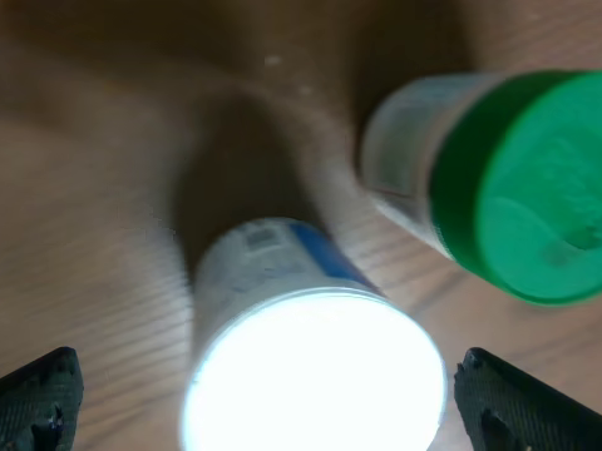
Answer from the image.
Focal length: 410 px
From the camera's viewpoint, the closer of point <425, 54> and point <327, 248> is point <327, 248>.
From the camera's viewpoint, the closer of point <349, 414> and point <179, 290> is point <349, 414>.
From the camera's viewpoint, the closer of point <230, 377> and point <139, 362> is point <230, 377>.
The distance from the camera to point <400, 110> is 15.8 cm.
